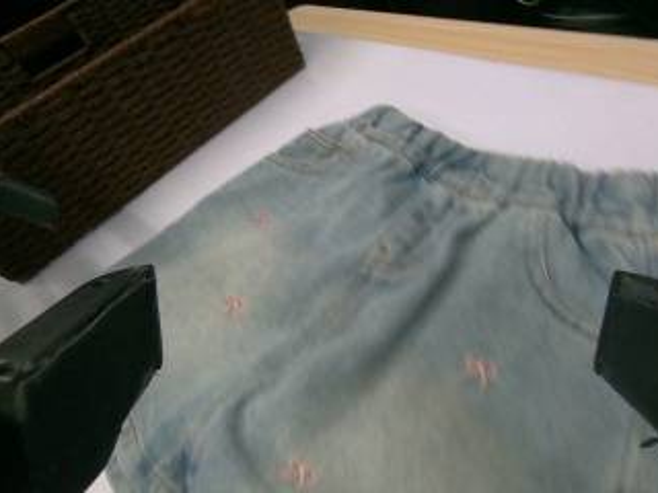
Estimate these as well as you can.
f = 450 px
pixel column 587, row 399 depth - 20 centimetres
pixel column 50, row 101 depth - 36 centimetres
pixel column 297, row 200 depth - 34 centimetres
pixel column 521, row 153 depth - 33 centimetres
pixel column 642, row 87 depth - 34 centimetres
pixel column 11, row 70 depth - 54 centimetres
